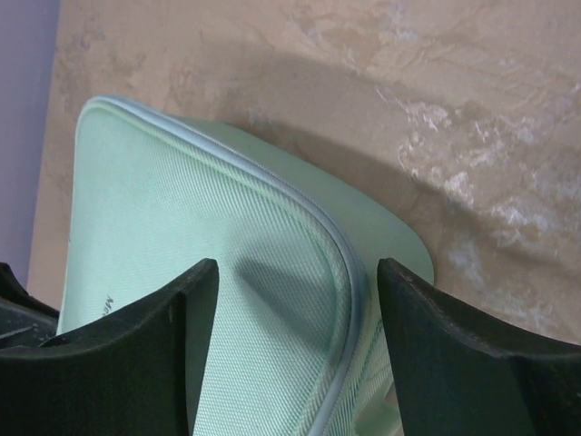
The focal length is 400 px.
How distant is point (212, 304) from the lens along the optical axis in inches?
5.47

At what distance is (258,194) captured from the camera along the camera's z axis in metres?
0.15

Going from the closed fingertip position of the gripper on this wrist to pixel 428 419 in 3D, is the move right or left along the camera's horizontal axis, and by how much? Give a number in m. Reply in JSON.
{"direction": "right", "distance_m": 0.030}

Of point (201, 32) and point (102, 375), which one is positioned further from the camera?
point (201, 32)

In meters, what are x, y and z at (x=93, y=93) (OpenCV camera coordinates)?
(-0.214, -0.135, 0.434)

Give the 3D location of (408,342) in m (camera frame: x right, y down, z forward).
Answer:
(0.032, 0.034, 0.105)

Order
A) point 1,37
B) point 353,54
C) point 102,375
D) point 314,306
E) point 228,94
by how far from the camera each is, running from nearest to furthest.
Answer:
point 102,375 → point 314,306 → point 353,54 → point 228,94 → point 1,37

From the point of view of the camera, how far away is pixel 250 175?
0.16 meters

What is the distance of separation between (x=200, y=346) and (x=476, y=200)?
0.14 metres

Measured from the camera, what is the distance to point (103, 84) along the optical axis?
41.7 centimetres

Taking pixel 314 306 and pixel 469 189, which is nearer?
pixel 314 306

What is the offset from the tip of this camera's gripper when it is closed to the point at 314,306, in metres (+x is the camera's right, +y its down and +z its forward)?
(0.006, 0.014, -0.010)

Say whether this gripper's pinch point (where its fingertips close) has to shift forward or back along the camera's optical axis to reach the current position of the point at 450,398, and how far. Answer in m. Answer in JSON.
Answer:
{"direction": "back", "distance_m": 0.074}

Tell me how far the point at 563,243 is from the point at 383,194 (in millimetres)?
89

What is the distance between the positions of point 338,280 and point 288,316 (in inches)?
1.01

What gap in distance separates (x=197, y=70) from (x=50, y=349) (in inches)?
11.45

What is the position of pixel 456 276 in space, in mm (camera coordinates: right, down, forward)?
(85, 30, 198)

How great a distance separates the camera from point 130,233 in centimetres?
20.6

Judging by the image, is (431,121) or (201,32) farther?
(201,32)

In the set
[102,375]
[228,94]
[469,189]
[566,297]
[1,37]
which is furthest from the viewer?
[1,37]

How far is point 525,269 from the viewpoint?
17.7 centimetres

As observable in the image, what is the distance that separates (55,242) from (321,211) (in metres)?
0.51

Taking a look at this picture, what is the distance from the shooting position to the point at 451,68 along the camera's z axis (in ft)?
0.63

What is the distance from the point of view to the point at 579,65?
0.16m

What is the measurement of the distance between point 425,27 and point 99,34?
0.36m

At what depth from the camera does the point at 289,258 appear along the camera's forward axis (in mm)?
145

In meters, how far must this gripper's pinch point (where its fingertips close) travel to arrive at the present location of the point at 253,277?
0.02
